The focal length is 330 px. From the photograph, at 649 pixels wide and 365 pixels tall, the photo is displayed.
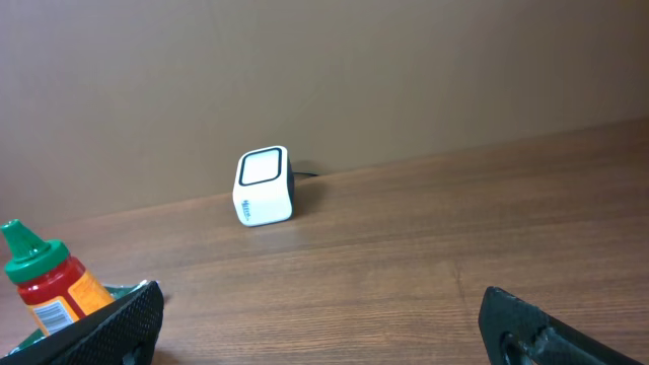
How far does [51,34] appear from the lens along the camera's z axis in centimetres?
57.2

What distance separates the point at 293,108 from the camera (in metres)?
0.592

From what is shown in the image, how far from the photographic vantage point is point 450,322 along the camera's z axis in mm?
288

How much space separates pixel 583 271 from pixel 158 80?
66.5cm

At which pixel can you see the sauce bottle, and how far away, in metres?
(46, 284), 0.257 metres

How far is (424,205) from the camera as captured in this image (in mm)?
466

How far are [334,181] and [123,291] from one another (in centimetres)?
36.3

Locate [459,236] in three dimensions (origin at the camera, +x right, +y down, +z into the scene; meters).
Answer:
(0.164, 0.066, 0.388)

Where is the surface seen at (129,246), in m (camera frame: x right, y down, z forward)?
(-0.333, 0.114, 0.567)

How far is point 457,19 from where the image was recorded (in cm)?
50.3

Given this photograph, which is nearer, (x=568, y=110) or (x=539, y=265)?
(x=539, y=265)

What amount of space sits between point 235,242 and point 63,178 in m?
0.493

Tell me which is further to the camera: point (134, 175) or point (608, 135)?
point (134, 175)

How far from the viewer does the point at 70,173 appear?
701 millimetres

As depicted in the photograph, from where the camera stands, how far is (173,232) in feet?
1.893

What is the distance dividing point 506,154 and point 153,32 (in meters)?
0.626

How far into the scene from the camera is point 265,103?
0.593 m

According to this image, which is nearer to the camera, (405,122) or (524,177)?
(524,177)

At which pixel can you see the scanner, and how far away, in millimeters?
[265, 188], 508 millimeters
